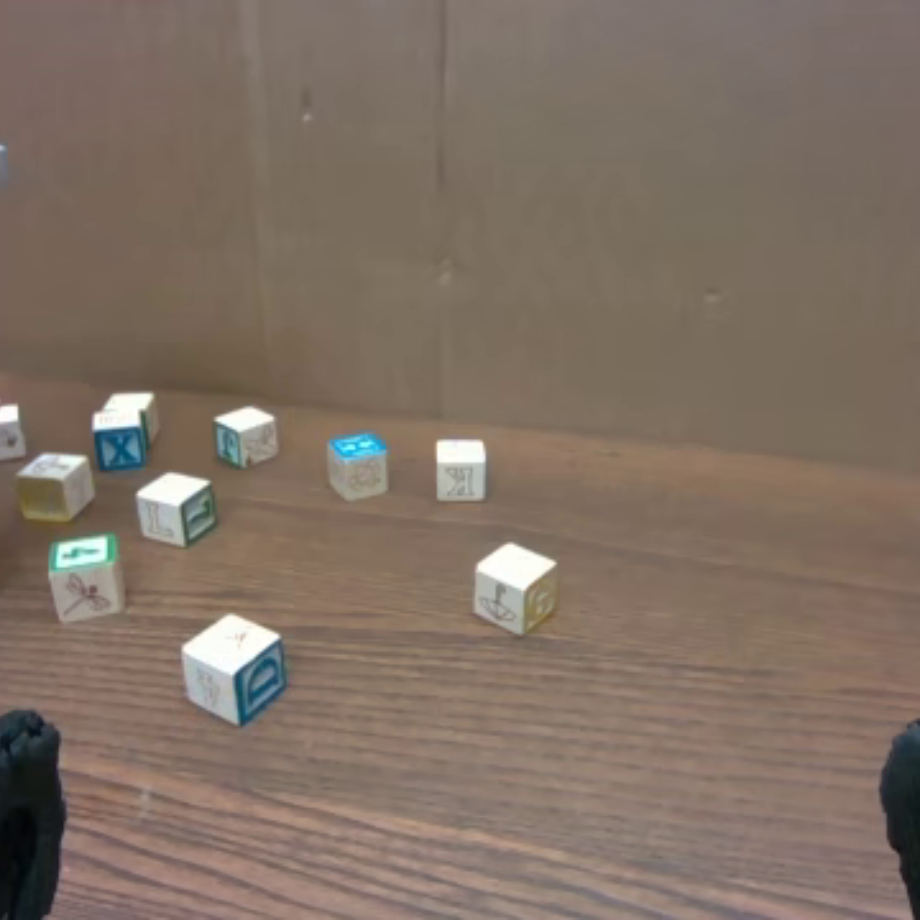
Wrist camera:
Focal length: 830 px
If rows were numbered upward starting from the bottom edge, which of the white cube @ <177, 497> or the block @ <233, 665> would be in a lower-numbered row?
The block.
If a loop walks image rows from top to bottom, which of the block @ <233, 665> or the white cube @ <177, 497> does it hit last?
The block.
